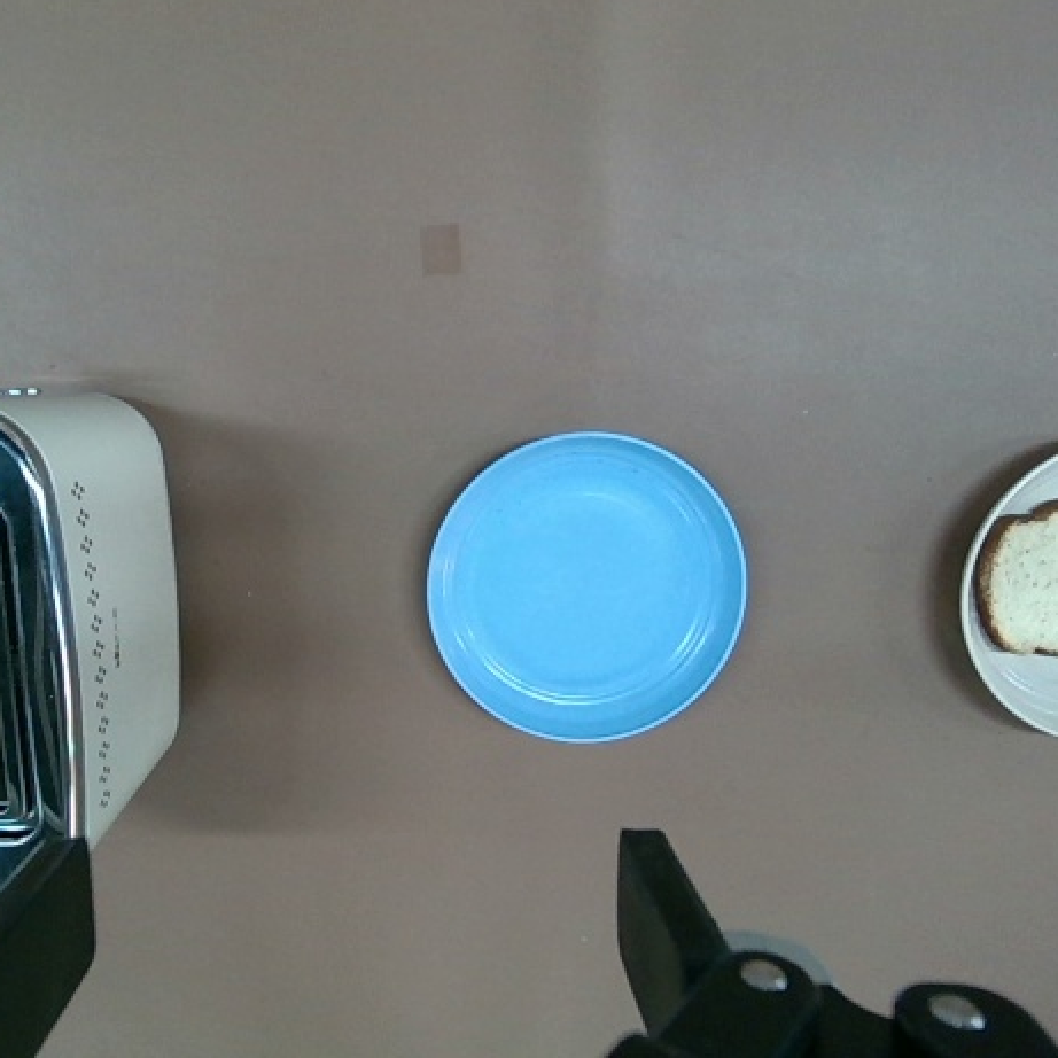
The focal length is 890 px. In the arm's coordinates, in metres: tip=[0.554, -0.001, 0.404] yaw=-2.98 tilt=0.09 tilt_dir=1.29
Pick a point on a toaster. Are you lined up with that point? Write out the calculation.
Toaster: pixel (5, 512)
Where the gripper would land: (427, 504)
Offset right in the picture ≈ -0.181 m
Offset up in the picture ≈ 0.027 m
Picture right, in the arm's axes = (cos(yaw), sin(yaw)) = (cos(-2.98), sin(-2.98)) = (-0.987, -0.161)
Picture up, in the arm's axes = (-sin(yaw), cos(yaw)) = (0.161, -0.987)
Move = offset right * picture right + offset up * picture up = -0.181 * (-0.987, -0.161) + 0.027 * (0.161, -0.987) = (0.183, 0.002) m
Target = tip + move = (0.554, -0.001) + (0.183, 0.002) = (0.737, 0.001) m
Distance to move = sqrt(0.183^2 + 0.002^2) = 0.183 m
Lined up (within 0.02 m)? 0.183 >= 0.02, so no
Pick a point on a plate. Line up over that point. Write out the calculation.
Plate: pixel (586, 581)
Where the gripper would land: (427, 504)
Offset right in the picture ≈ 0.100 m
Offset up in the picture ≈ -0.051 m
Picture right, in the arm's axes = (cos(yaw), sin(yaw)) = (cos(-2.98), sin(-2.98)) = (-0.987, -0.161)
Picture up, in the arm's axes = (-sin(yaw), cos(yaw)) = (0.161, -0.987)
Move = offset right * picture right + offset up * picture up = 0.100 * (-0.987, -0.161) + (-0.051) * (0.161, -0.987) = (-0.107, 0.034) m
Target = tip + move = (0.554, -0.001) + (-0.107, 0.034) = (0.447, 0.033) m
Distance to move = sqrt((-0.107)^2 + 0.034^2) = 0.112 m
Lined up before moving (within 0.02 m)? 0.112 >= 0.02, so no
